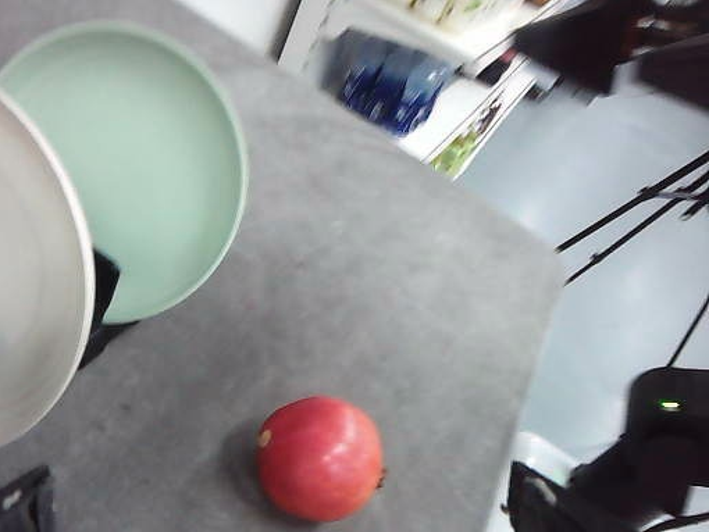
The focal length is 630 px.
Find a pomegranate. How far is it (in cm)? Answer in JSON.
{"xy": [319, 456], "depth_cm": 38.7}
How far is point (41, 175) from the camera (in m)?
0.315
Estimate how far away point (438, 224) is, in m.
0.786
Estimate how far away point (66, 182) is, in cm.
30.8
